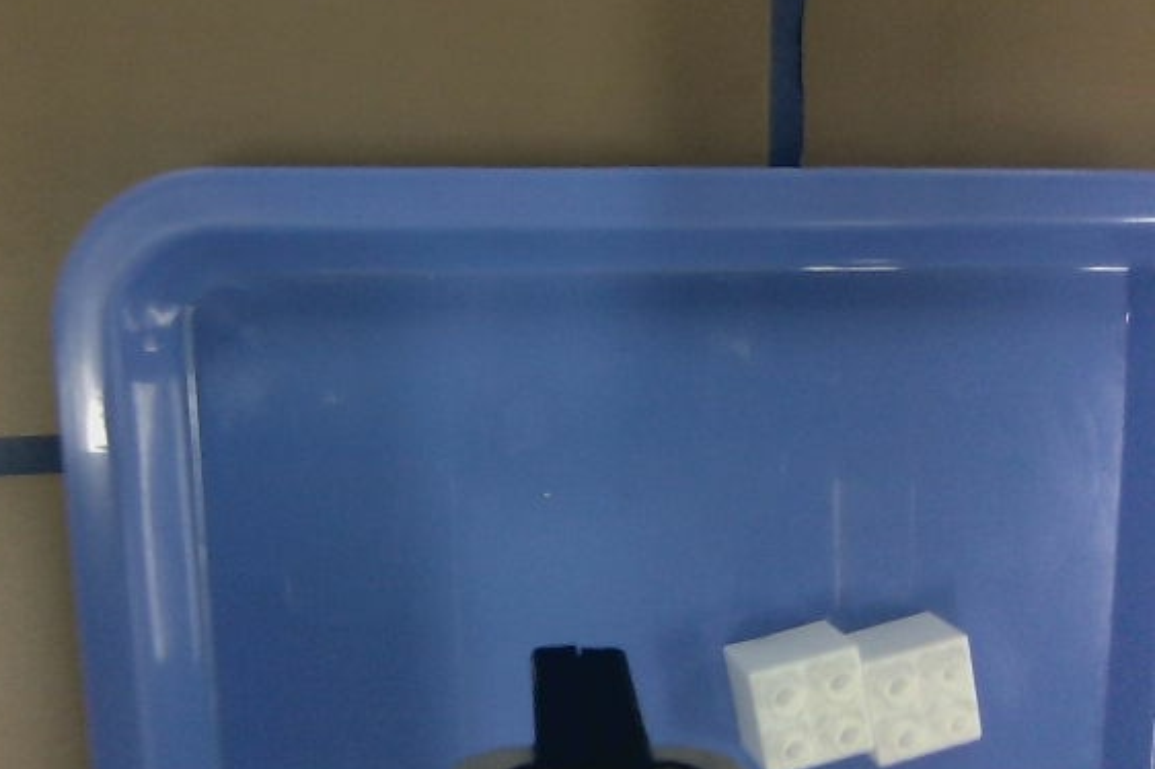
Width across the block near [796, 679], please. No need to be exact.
Just about 3 centimeters.
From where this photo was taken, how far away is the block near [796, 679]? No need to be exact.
Its depth is about 26 centimeters.
